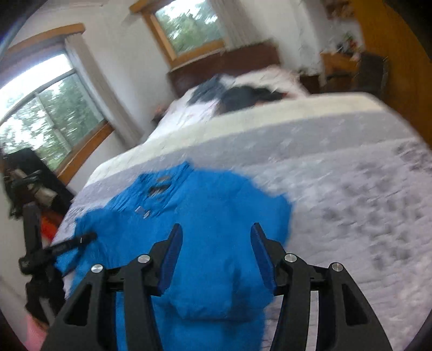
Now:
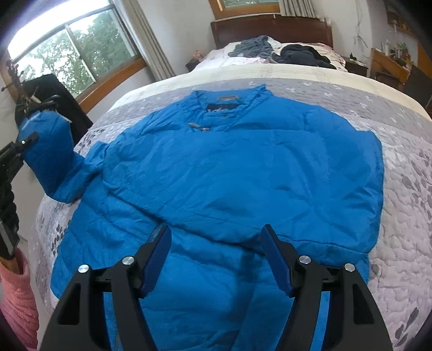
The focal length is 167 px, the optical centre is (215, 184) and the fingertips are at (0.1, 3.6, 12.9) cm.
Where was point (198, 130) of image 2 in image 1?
[142, 216]
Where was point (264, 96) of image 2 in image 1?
[185, 175]
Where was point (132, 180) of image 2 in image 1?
[106, 260]
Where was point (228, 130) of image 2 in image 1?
[159, 214]
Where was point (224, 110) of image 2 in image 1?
[159, 193]
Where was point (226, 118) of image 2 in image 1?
[159, 202]
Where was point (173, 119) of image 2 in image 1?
[127, 205]
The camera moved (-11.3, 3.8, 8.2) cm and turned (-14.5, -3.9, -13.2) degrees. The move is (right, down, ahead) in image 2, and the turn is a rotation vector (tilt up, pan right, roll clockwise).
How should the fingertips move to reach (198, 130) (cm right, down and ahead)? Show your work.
In image 1: (142, 216)
Lens distortion: too large to triangulate
Estimated depth ≈ 27.6 cm
Right of the camera ≈ -2.9 cm
Down from the camera ≈ -9.4 cm
Offset = (right, down, depth) - fingertips = (-2.9, -9.4, 27.6) - (0.1, 3.6, 12.9) = (-3.0, -13.0, 14.7) cm
Between the fingers? no
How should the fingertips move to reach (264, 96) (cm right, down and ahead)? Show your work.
In image 1: (185, 175)
Lens distortion: too large to triangulate
Estimated depth ≈ 26.0 cm
Right of the camera ≈ 8.7 cm
Down from the camera ≈ -15.8 cm
Offset = (right, down, depth) - fingertips = (8.7, -15.8, 26.0) - (0.1, 3.6, 12.9) = (8.6, -19.4, 13.1) cm
Between the fingers? no
